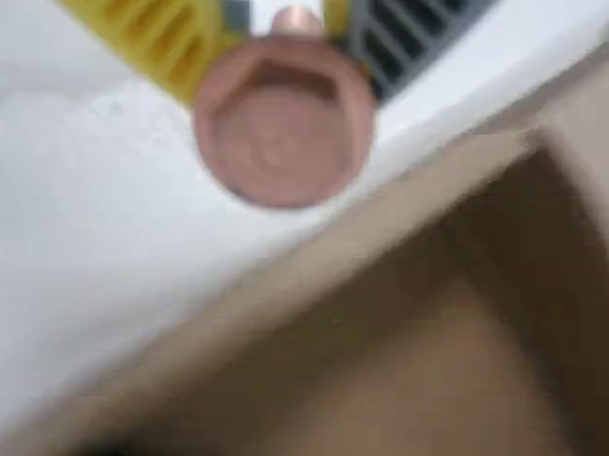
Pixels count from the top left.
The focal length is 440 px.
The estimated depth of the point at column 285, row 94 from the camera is 7.0 centimeters.
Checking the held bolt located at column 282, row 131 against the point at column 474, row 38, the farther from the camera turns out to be the point at column 474, row 38.
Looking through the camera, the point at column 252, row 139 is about 7.4 centimeters away.
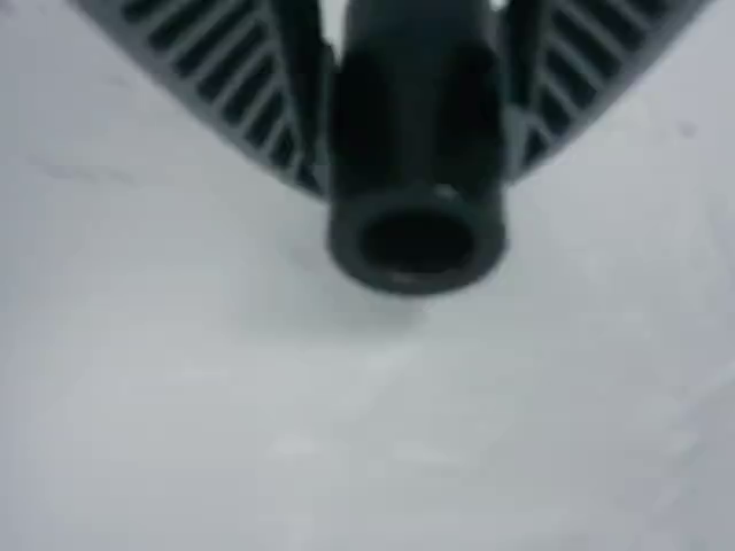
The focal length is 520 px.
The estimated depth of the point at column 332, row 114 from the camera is 9.5 centimeters.
